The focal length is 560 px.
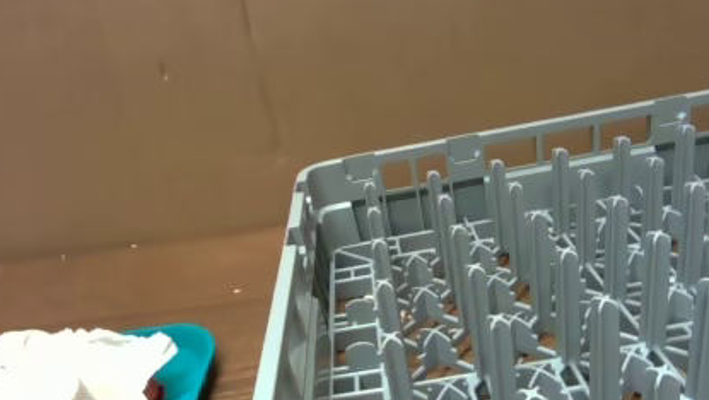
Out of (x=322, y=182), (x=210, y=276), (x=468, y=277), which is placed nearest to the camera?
(x=468, y=277)

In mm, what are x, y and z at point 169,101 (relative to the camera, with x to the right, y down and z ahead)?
(-199, -105, 611)

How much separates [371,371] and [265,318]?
0.468 ft

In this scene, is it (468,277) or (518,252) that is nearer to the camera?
(468,277)

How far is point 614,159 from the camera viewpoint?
0.444m

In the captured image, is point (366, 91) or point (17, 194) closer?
point (366, 91)

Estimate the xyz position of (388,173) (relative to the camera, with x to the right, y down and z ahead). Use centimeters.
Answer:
(3.3, -2.4, 52.4)

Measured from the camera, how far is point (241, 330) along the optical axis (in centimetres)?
46.3

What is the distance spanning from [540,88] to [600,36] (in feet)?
0.240

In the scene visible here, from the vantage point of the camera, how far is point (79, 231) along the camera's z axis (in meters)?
0.684

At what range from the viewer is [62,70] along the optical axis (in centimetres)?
60.7

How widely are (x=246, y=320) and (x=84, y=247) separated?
1.075 ft

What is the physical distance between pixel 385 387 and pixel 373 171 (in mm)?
215

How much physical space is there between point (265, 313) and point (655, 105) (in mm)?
383

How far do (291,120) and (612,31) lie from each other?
33.8 centimetres

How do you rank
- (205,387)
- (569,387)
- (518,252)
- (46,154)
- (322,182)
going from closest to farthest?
(569,387), (205,387), (518,252), (322,182), (46,154)

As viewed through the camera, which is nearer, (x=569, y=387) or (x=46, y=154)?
(x=569, y=387)

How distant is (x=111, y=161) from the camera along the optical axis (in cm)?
64.4

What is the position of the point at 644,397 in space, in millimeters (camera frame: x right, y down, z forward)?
(158, 107, 290)

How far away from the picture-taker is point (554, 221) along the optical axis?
462 millimetres

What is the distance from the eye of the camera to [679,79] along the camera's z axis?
56.1 cm

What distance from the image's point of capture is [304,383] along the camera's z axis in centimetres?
29.3

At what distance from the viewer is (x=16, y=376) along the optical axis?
0.303 m
